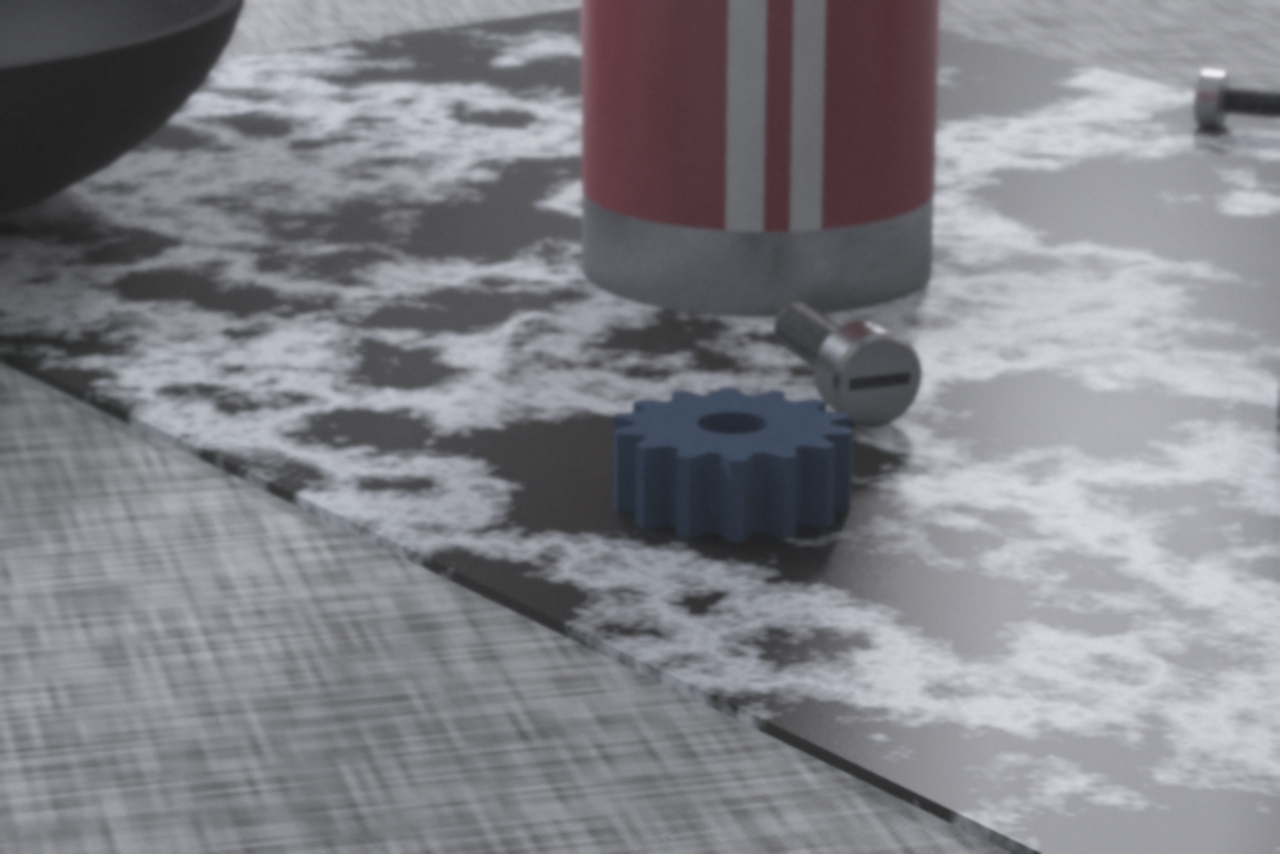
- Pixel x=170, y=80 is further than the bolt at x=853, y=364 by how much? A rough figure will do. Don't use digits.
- ten centimetres
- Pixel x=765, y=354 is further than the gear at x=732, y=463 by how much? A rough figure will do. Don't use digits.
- nine centimetres
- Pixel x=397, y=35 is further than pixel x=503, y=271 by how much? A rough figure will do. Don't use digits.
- nineteen centimetres
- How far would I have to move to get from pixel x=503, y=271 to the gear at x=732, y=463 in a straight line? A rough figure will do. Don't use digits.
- fifteen centimetres
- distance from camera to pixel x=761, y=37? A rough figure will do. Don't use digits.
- sixty-three centimetres
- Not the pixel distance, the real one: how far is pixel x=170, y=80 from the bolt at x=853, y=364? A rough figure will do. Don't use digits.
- sixteen centimetres
